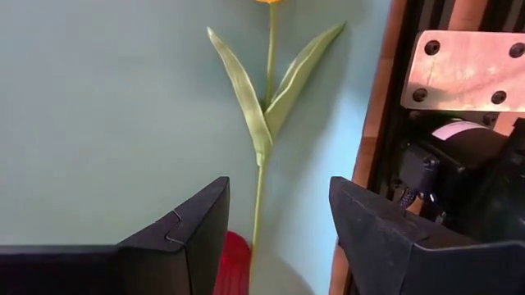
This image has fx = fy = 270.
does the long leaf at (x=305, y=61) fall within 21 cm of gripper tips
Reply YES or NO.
YES
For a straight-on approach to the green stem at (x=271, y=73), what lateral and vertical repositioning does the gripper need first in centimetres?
0 left, 4 up
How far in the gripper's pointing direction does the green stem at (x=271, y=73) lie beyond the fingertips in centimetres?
11
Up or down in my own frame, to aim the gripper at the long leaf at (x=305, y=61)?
up
